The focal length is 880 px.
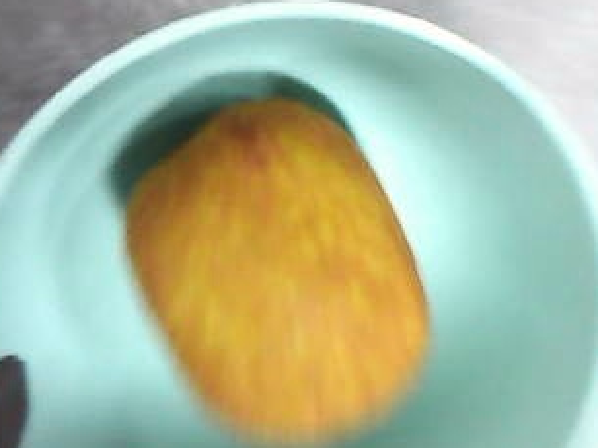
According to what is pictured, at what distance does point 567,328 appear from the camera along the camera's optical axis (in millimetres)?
183

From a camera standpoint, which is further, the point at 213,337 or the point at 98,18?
the point at 98,18

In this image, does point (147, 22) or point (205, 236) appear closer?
point (205, 236)

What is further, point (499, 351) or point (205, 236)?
point (499, 351)

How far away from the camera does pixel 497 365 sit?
7.75 inches

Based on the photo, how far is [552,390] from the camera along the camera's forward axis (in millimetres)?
186

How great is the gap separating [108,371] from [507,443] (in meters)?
0.09

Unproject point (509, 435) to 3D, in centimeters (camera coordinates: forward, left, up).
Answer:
(19.2, -4.5, -4.5)

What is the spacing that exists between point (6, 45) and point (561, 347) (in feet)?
0.45

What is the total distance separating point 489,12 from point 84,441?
0.429 feet

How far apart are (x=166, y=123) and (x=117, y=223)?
2.5cm

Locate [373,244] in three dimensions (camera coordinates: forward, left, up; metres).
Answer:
(0.175, -0.015, -0.004)

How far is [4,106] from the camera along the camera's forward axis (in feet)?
0.65

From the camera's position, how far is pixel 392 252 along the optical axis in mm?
179

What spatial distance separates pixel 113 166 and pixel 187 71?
0.03 metres

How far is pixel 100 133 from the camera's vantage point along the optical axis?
0.18 metres

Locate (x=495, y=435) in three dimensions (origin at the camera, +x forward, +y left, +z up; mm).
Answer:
(194, -43, -46)

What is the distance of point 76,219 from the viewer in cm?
18.5

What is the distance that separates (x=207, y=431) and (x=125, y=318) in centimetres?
3.2

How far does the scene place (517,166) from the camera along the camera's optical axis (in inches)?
7.08

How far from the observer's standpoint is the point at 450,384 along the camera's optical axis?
0.20 m
